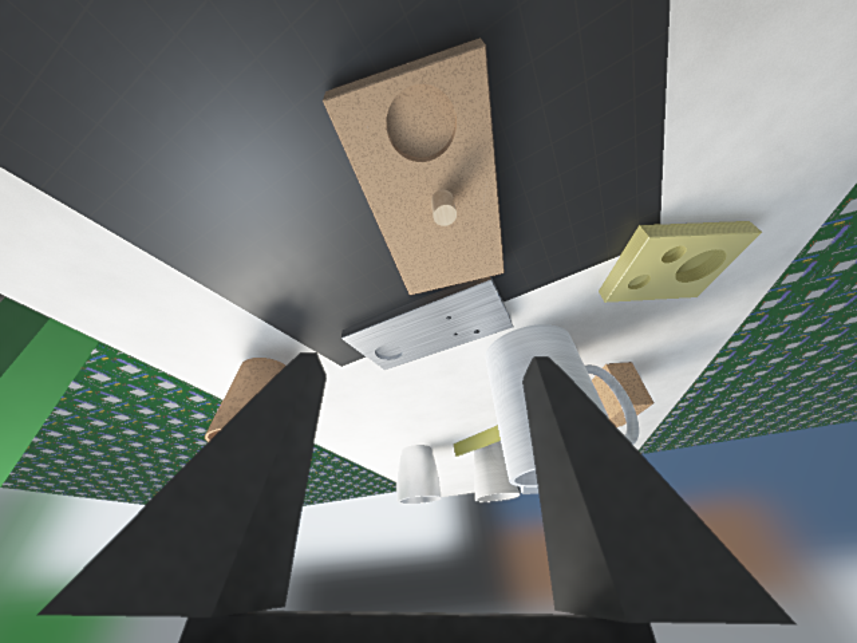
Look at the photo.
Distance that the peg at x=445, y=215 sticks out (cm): 1.5
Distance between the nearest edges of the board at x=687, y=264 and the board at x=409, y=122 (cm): 9.4
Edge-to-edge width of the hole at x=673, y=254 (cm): 1.6
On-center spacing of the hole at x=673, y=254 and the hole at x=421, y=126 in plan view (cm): 20.2
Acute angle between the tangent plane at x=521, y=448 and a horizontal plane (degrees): 89
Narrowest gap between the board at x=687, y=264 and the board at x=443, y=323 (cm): 7.7
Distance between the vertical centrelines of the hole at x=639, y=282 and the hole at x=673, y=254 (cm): 2.9
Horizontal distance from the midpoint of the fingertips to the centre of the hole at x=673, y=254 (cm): 19.4
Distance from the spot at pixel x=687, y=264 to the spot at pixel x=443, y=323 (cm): 20.3
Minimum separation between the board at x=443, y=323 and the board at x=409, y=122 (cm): 0.6
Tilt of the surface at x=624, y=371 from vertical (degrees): 0
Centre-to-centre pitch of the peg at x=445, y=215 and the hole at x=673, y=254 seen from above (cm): 17.8
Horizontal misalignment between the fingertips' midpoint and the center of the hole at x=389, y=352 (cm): 16.1
